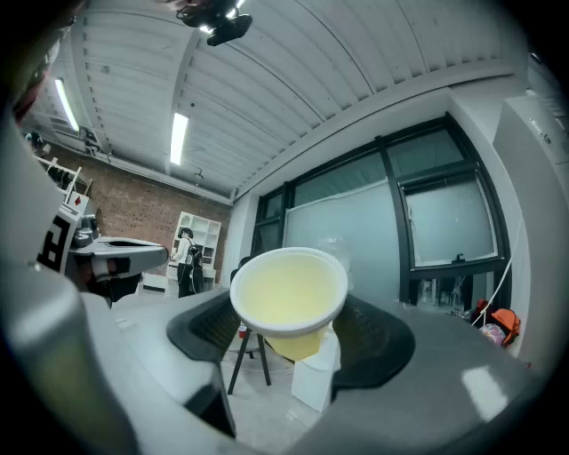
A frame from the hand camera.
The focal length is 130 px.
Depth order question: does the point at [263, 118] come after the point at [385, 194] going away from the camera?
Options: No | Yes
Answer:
Yes
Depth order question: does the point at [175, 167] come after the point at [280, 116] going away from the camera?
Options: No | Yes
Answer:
Yes
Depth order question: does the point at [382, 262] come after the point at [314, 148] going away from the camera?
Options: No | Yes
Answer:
No
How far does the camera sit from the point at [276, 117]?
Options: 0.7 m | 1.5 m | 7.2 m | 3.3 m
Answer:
1.5 m
